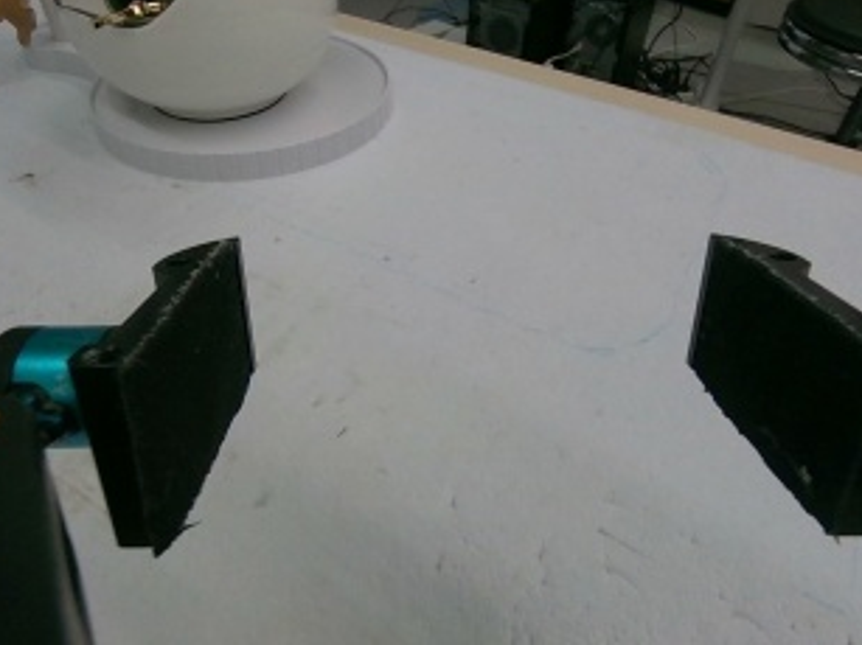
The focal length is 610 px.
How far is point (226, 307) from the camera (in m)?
0.101
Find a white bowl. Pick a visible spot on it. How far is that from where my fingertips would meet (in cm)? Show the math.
Where the fingertips would meet: pixel (470, 354), depth: about 11.2 cm
White bowl: pixel (231, 46), depth: about 27.1 cm
Forward = object depth - fingertip depth = 27.1 - 11.2 = 15.9 cm
Right of the fingertips: about -9.4 cm
Down from the fingertips: about -12.6 cm
Straight-line distance = sqrt(forward^2 + right^2 + down^2) = sqrt(15.9^2 + (-9.4)^2 + (-12.6)^2) = 22.4 cm
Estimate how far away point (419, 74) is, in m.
0.400
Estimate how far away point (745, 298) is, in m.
0.094
